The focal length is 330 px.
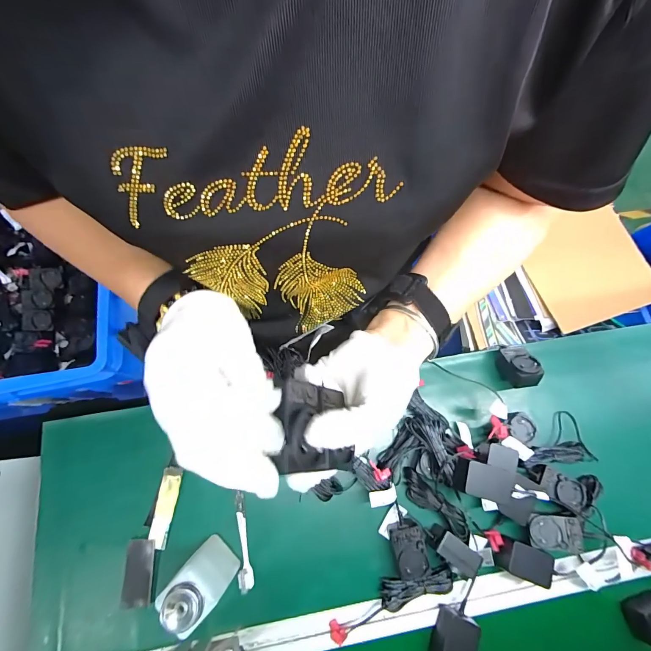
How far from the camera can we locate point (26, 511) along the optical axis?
515 millimetres

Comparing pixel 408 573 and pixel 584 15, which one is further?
pixel 408 573

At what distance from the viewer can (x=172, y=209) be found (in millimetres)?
182

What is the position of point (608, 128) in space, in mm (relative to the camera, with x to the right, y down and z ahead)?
(163, -114, 192)

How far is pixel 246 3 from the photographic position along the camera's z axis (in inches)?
5.03

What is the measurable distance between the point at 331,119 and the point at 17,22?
0.131 meters

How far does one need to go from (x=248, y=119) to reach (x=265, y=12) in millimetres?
39

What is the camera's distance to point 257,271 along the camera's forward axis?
0.749 feet

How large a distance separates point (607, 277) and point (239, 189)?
3.510 ft

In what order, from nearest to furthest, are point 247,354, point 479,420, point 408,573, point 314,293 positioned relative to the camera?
point 247,354 < point 314,293 < point 408,573 < point 479,420

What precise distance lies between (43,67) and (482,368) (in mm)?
584

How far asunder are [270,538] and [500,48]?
526 millimetres

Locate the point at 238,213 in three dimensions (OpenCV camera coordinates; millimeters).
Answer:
(-49, -63, 188)

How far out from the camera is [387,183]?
175mm

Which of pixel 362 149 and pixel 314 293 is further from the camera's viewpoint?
pixel 314 293

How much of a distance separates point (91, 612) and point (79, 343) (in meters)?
0.433

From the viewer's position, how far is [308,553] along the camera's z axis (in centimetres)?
44.7

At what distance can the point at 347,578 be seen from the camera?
17.13 inches

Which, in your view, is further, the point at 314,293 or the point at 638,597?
the point at 638,597

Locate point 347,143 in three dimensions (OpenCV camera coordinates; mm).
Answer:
(11, -90, 164)

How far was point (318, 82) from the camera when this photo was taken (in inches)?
5.76

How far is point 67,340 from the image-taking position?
0.678m

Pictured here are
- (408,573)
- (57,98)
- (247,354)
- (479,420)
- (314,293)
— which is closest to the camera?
(57,98)
